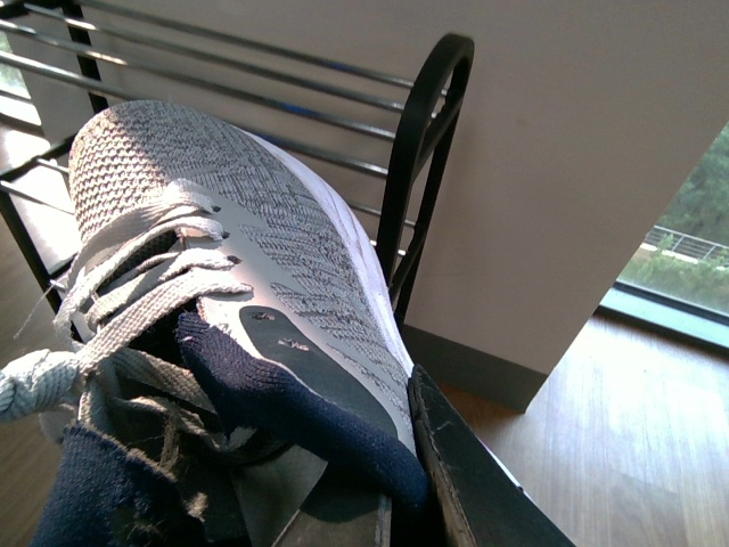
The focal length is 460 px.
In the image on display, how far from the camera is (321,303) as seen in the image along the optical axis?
109 mm

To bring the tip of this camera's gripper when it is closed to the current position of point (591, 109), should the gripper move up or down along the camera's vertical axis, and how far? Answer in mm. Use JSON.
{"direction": "up", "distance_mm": 183}

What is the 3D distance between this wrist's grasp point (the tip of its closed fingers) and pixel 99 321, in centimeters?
7.5

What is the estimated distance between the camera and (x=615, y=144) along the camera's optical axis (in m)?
0.440

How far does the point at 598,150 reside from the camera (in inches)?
17.65

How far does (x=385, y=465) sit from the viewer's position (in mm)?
64

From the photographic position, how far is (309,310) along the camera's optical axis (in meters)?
0.104

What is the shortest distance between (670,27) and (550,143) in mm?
127

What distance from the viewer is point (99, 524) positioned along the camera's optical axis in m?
0.083

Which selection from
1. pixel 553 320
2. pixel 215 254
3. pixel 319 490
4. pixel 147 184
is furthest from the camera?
pixel 553 320

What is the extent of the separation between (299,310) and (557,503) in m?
0.792

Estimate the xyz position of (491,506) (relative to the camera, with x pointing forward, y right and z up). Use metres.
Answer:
(0.061, 0.017, -0.031)

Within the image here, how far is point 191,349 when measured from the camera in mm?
85

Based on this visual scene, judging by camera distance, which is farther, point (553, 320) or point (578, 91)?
point (553, 320)

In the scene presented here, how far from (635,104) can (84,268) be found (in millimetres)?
462

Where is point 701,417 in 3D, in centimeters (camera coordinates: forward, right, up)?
(92.8, 69.5, -28.6)

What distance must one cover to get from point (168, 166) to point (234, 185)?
0.085 ft

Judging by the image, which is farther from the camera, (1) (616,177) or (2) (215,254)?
(1) (616,177)

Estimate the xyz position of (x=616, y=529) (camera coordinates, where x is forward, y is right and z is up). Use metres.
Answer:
(0.707, 0.397, -0.394)

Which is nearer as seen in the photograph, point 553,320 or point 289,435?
point 289,435

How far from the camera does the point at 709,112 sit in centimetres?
39.8

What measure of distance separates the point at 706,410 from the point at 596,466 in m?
0.352

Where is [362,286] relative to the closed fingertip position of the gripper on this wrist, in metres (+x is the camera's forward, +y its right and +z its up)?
(0.028, -0.008, 0.020)

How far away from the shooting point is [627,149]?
44.0 centimetres

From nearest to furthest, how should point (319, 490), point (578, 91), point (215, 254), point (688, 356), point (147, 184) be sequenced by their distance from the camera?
point (319, 490) → point (215, 254) → point (147, 184) → point (578, 91) → point (688, 356)

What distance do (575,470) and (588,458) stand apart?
0.139 feet

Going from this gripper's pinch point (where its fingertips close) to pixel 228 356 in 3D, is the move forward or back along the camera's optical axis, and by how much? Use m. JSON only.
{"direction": "back", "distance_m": 0.023}
